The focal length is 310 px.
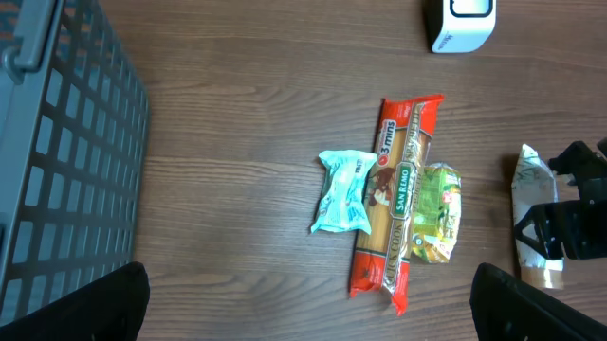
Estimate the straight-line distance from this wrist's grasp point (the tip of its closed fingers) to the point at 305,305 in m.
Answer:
0.36

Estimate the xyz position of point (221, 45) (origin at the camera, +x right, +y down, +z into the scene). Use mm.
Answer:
(-139, -206, 502)

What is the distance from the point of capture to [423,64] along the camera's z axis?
526mm

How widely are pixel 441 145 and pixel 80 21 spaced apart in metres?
0.48

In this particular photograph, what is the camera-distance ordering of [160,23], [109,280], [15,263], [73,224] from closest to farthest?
1. [109,280]
2. [15,263]
3. [73,224]
4. [160,23]

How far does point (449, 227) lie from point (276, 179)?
25.1cm

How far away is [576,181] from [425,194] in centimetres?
17.3

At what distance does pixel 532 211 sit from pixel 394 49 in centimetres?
32.7

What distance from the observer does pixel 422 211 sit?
1.386 feet

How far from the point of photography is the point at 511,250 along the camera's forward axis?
1.518 ft

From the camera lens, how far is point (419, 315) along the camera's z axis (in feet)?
1.41

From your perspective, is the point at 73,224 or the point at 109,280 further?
the point at 73,224

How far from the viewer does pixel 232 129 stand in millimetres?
471

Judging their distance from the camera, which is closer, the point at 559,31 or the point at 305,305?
the point at 305,305

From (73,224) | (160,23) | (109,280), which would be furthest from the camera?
(160,23)

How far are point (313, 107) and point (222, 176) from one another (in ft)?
0.58

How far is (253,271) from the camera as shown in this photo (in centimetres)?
42.8

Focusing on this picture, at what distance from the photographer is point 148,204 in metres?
0.44

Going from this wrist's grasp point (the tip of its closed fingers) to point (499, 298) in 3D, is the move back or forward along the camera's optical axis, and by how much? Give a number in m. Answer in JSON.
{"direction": "back", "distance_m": 0.018}

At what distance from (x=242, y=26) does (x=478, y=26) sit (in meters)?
0.38

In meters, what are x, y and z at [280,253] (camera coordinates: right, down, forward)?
(-0.037, 0.116, 0.436)

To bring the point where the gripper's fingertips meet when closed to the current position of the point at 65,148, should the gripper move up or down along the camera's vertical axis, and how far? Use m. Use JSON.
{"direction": "up", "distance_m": 0.052}

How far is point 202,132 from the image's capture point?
0.47 m

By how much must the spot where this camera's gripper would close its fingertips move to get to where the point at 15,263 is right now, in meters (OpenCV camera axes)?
(-0.188, 0.026, 0.103)

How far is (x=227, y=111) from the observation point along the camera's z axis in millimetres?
477

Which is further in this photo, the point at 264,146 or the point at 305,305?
the point at 264,146

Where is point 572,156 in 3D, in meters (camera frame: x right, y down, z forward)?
(0.329, -0.018, 0.377)
